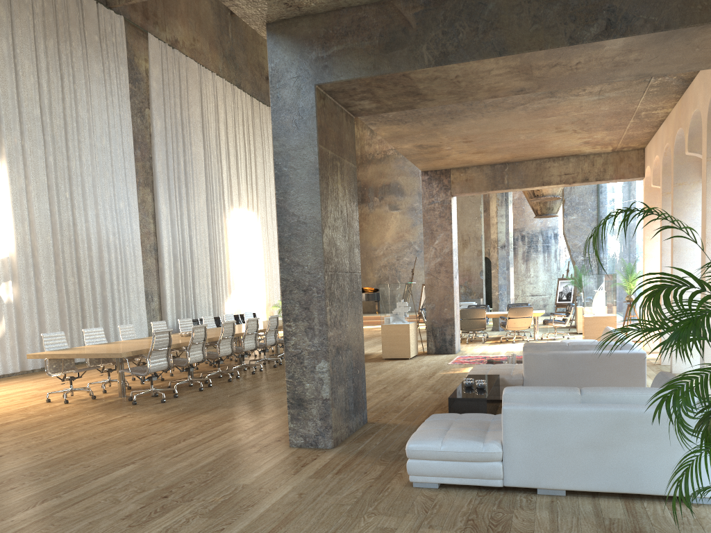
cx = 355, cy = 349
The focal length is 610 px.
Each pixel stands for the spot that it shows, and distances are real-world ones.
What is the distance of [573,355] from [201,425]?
4.39m

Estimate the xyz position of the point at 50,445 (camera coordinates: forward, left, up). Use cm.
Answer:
(628, 314, -100)

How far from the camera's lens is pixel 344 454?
5461 mm

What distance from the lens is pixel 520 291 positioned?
2534 centimetres

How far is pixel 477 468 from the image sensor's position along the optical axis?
14.1 ft

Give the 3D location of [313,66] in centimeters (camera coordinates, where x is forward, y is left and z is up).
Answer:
(534, 37, 247)

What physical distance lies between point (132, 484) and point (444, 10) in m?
4.57

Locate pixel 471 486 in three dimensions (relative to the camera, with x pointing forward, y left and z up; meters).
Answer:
(4.43, -0.84, -1.00)

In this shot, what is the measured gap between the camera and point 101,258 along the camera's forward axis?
1475 cm

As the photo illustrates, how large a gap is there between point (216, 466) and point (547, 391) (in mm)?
2811

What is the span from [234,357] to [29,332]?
4.23 meters

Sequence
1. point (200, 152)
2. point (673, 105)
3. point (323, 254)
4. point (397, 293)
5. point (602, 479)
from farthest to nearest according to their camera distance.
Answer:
point (397, 293), point (200, 152), point (673, 105), point (323, 254), point (602, 479)

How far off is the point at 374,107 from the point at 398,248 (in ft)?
68.2

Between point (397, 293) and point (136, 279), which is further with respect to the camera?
point (397, 293)

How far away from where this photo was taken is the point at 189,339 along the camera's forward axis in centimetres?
1003

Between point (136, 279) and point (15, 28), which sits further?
point (136, 279)

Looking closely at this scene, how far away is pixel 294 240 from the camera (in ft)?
18.3

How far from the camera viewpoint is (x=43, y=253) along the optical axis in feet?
43.1

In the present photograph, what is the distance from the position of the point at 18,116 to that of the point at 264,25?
963cm

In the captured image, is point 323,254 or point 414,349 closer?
point 323,254

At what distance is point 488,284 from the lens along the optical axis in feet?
86.9

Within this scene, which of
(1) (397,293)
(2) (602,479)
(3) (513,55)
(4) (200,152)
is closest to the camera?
(2) (602,479)

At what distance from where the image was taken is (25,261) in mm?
12654
